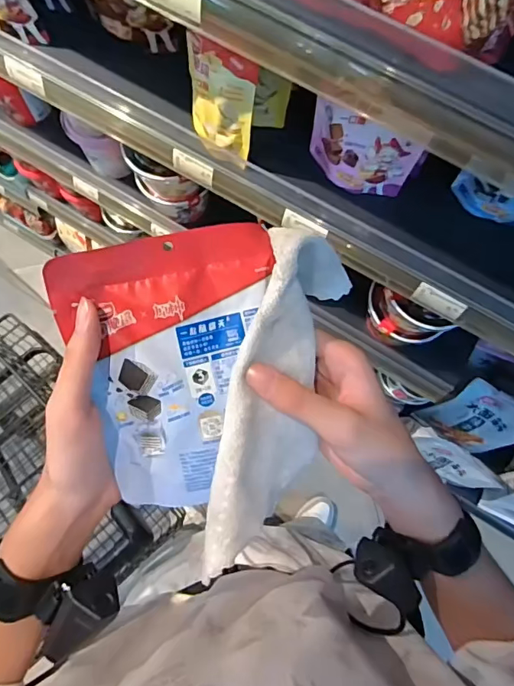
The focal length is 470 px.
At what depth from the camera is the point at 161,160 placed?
68.5 centimetres

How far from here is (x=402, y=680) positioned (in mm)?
351

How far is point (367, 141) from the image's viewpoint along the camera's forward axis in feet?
1.853

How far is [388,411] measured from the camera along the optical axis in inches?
12.16

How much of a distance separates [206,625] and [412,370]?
0.657m

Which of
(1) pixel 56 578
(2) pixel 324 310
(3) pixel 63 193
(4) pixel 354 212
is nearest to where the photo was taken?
(1) pixel 56 578

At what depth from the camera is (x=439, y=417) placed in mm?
1355

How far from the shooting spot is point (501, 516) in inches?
52.36

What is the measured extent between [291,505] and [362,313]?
2.793 feet

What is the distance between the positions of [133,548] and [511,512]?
1126 millimetres

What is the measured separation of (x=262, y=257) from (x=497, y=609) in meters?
0.346

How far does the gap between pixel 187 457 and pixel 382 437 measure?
0.411 ft

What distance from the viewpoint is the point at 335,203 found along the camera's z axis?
62.1cm

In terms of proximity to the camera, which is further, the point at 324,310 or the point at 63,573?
the point at 324,310

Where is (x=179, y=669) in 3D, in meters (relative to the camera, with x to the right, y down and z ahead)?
(-0.053, 0.221, 0.317)

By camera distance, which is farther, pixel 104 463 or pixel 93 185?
pixel 93 185

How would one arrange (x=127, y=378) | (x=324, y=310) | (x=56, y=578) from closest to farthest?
(x=127, y=378), (x=56, y=578), (x=324, y=310)

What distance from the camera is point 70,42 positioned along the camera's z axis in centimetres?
72.8

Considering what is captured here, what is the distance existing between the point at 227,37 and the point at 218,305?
306 mm

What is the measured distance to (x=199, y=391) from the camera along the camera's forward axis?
11.57 inches

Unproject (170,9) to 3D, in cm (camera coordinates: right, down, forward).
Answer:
(-8.2, -31.5, 44.8)

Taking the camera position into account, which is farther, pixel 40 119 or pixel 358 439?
pixel 40 119

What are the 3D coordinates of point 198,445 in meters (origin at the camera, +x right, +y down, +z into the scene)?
(-0.037, 0.065, 0.298)
